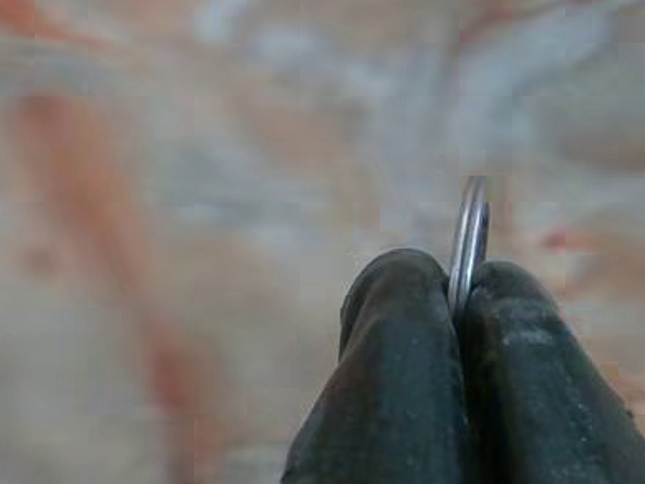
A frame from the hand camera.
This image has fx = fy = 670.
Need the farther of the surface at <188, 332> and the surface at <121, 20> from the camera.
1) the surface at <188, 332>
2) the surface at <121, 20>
1) the surface at <188, 332>
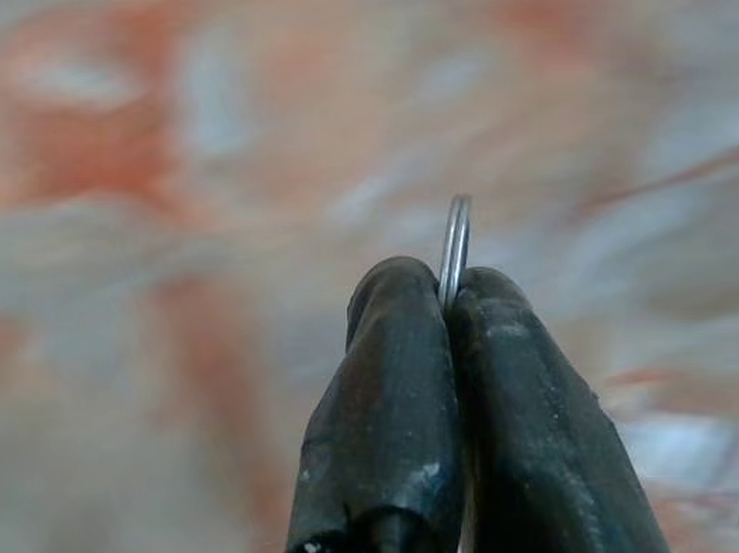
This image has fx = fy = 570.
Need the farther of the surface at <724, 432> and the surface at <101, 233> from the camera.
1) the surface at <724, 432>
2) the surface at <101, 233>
1) the surface at <724, 432>
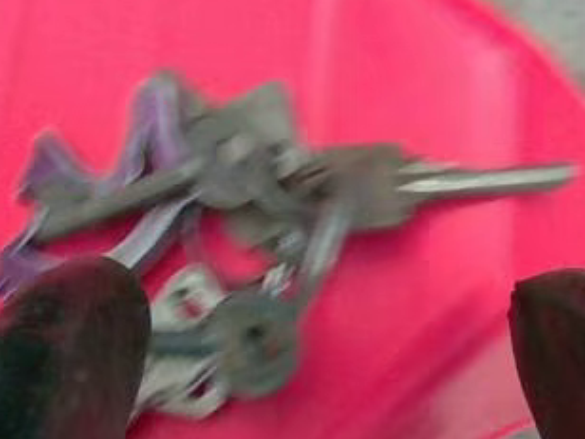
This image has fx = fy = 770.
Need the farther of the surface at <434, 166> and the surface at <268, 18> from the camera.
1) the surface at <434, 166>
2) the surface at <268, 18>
2) the surface at <268, 18>
